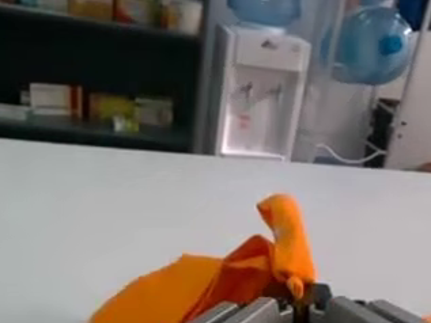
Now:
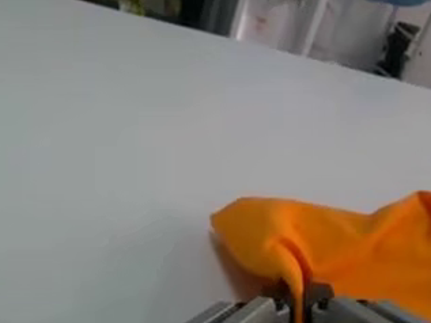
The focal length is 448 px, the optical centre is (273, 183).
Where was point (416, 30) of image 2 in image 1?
[396, 103]
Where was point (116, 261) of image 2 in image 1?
out of view
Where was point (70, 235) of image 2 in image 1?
out of view
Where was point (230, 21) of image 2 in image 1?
[216, 122]
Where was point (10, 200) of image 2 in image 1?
out of view
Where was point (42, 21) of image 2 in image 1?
[5, 168]
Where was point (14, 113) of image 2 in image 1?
out of view
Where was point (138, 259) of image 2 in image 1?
out of view
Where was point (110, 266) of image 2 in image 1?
out of view
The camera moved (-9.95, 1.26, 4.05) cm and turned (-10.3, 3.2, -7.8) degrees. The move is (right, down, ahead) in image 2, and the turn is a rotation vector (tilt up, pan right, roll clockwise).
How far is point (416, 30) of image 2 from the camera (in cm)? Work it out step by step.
Match in image 1: (396, 103)
Lens distortion: small
With the camera's turn undone = (396, 103) rotated by (10.3, -3.2, 7.8) degrees = (390, 35)
Shift in x = 390 - 416 = -26 px
Pixels from centre = 390 - 273 = 117 px
Depth = (focal length * move right - pixels from centre * move ahead) / shift = (448 * (-9.95) - 117 * 4.05) / (-26) = (-4457.6 - 473.85) / (-26) = -4931.45 / (-26) = 189.7 cm
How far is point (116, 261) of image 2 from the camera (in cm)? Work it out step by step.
Match in image 1: out of view, so can't triangulate
Estimated depth ~ 23.7 cm
